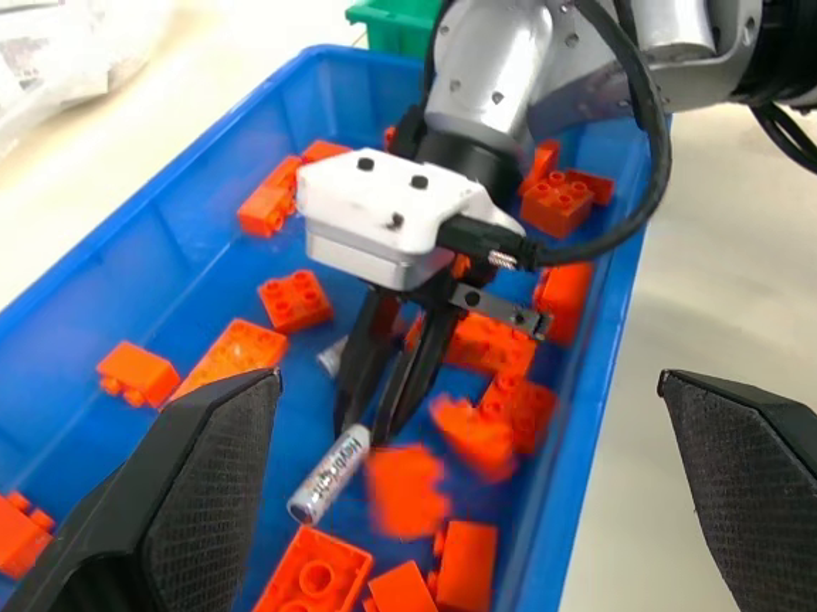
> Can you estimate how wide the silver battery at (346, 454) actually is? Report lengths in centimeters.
1.3cm
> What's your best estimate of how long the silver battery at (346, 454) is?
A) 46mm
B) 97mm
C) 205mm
A) 46mm
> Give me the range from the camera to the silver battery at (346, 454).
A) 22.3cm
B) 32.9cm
A) 22.3cm
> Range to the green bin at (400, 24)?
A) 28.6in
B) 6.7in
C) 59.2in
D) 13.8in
D) 13.8in
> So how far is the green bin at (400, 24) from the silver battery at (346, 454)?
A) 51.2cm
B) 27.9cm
B) 27.9cm
